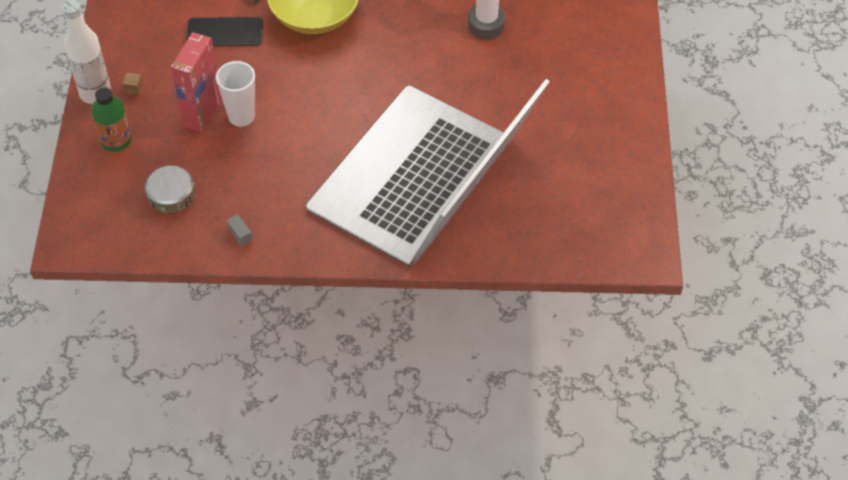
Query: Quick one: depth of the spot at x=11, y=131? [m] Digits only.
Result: 3.44
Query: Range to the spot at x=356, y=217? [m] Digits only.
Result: 2.55
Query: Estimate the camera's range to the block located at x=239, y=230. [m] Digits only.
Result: 2.51
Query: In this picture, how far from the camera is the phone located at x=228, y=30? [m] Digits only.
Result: 2.80
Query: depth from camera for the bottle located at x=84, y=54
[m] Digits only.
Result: 2.59
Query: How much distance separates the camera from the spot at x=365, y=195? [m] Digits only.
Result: 2.57
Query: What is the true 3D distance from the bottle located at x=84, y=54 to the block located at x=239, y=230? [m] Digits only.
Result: 0.43
